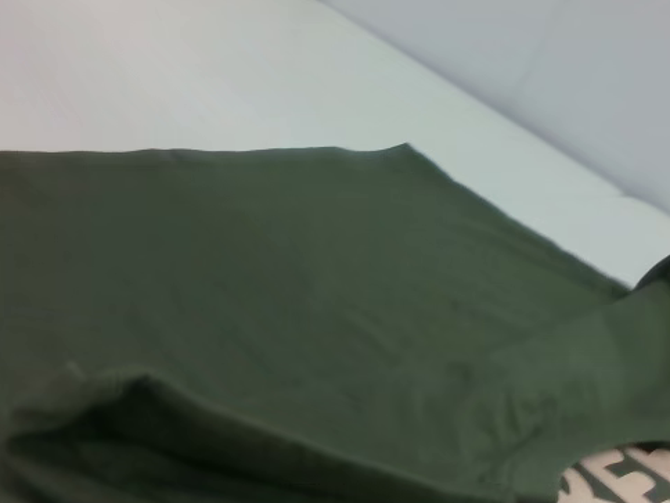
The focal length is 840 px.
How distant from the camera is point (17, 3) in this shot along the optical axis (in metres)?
0.724

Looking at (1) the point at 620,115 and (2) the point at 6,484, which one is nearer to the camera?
(2) the point at 6,484

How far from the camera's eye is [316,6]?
3.919ft

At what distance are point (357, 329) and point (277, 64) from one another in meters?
0.475

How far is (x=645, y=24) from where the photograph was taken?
0.919 m

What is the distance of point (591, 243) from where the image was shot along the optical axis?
72.5cm

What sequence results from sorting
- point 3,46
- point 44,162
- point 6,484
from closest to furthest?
point 6,484 → point 44,162 → point 3,46

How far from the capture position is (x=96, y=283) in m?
0.390

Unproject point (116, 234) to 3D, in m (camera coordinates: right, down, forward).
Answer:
(-0.111, -0.008, 0.437)

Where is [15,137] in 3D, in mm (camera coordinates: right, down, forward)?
(-182, -65, 496)

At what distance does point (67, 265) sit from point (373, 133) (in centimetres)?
41.4

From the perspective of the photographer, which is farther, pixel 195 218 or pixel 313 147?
pixel 313 147

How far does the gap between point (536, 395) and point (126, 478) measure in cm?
22.3

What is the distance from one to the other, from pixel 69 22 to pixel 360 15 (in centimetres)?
54.1

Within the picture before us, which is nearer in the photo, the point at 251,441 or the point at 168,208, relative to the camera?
the point at 251,441

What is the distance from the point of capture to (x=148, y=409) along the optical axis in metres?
0.299

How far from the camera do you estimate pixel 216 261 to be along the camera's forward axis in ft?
1.473

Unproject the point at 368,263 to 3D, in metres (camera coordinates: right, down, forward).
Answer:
(0.021, 0.008, 0.516)

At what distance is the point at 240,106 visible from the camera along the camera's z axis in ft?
2.273

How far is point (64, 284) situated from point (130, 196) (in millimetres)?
110

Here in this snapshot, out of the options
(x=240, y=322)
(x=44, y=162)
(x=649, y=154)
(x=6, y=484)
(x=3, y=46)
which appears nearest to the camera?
(x=6, y=484)

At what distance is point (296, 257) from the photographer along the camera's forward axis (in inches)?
19.23

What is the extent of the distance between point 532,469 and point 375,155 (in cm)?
37.9
